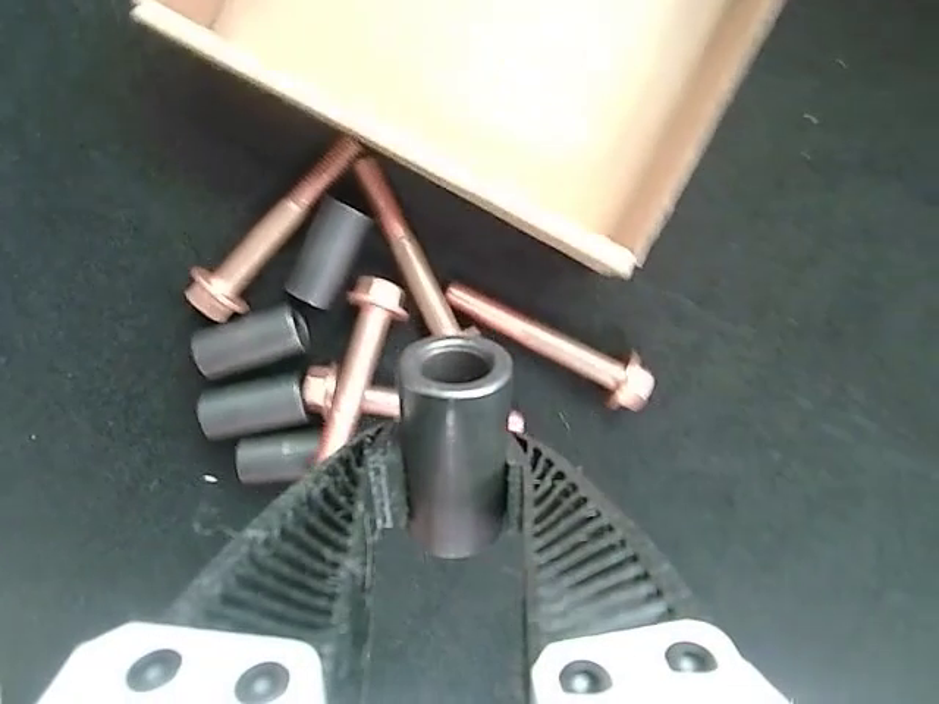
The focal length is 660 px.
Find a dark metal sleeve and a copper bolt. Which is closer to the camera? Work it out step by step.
Dark metal sleeve: at (448, 436), depth ~ 10.9 cm
Copper bolt: at (379, 299), depth ~ 22.0 cm
Comparison: 10.9 < 22.0
Answer: dark metal sleeve
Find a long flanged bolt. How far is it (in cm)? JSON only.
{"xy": [213, 292], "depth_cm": 21.5}
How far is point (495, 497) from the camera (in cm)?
11.9
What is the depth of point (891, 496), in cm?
25.3
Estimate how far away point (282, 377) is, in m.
0.225
